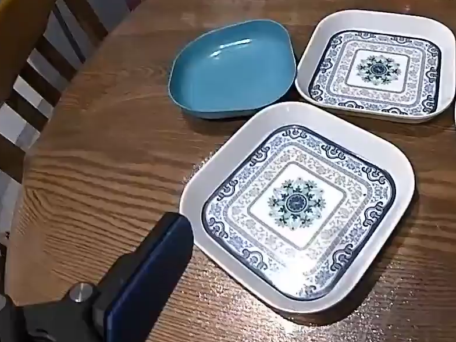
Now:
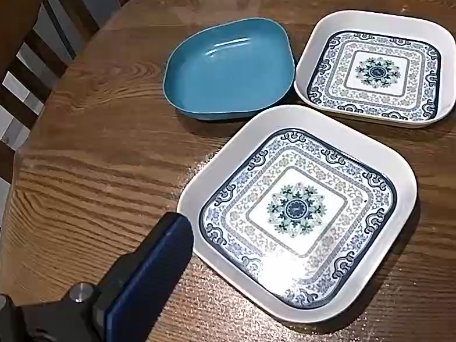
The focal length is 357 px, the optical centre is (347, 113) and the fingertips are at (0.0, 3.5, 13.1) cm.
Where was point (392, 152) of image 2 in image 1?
[392, 146]
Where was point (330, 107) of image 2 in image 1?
[331, 104]
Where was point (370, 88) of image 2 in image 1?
[370, 85]
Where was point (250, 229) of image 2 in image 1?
[251, 223]
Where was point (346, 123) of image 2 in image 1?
[347, 119]
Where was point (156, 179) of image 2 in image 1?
[162, 176]
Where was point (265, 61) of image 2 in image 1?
[267, 61]
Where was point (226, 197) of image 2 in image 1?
[228, 192]
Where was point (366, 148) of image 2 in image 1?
[366, 143]
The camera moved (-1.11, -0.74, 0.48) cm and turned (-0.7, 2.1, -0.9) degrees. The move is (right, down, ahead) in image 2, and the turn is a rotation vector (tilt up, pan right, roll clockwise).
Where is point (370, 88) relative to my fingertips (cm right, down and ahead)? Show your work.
Same point in image 1: (370, 85)
Lens distortion: too large to triangulate
Depth: about 33.6 cm
Right of the camera = (x - centre x) * depth / focal length = (370 - 347) * 33.6 / 357 = 2.2 cm
Down from the camera = (y - centre y) * depth / focal length = (88 - 113) * 33.6 / 357 = -2.4 cm
From the fingertips = (right, down, depth) - fingertips = (2.2, -2.4, 33.6) - (0.0, 3.5, 13.1) = (2.2, -5.9, 20.5) cm
Between the fingers? no
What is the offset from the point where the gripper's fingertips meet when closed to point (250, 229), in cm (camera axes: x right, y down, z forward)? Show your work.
Same point in image 1: (251, 223)
Lens distortion: noticeable, but triangulation still works here
Corrected for the turn = (251, 223) rotated by (0.7, -2.1, 0.9) degrees = (236, 218)
Shift in x = 236 - 250 = -14 px
Pixels from centre = 236 - 347 = -111 px
Depth = (focal length * move right - pixels from centre * move ahead) / shift = (357 * (-1.11) - (-111) * 0.48) / (-14) = (-396.27 - (-53.28)) / (-14) = -342.99 / (-14) = 24.5 cm
Right of the camera: about -7.1 cm
Down from the camera: about 8.5 cm
From the fingertips = (right, down, depth) - fingertips = (-7.1, 8.5, 24.5) - (0.0, 3.5, 13.1) = (-7.1, 5.0, 11.4) cm
Between the fingers? no
